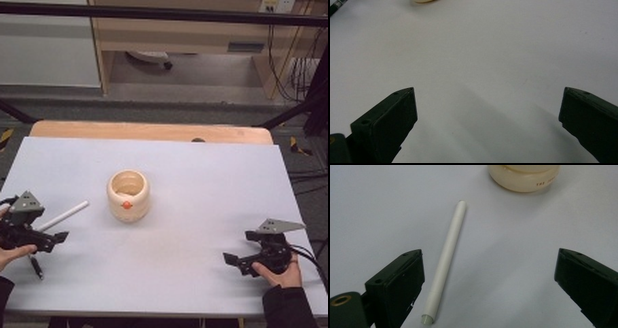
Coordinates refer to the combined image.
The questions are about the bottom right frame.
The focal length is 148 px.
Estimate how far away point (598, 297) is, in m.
0.066
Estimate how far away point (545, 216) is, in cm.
19.7
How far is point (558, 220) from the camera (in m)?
0.194
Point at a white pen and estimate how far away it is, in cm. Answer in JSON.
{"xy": [445, 259], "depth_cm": 16.8}
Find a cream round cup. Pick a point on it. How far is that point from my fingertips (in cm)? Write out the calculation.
Where the fingertips would meet: at (486, 256), depth ≈ 11.4 cm
Cream round cup: at (524, 177), depth ≈ 18.3 cm
Ahead = object depth − fingertip depth = 18.3 − 11.4 = 6.9 cm
Right of the fingertips ≈ 5.2 cm
Down from the fingertips ≈ -9.4 cm
Straight-line distance = √(ahead² + right² + down²) = √(6.9² + 5.2² + (-9.4)²) = 12.8 cm
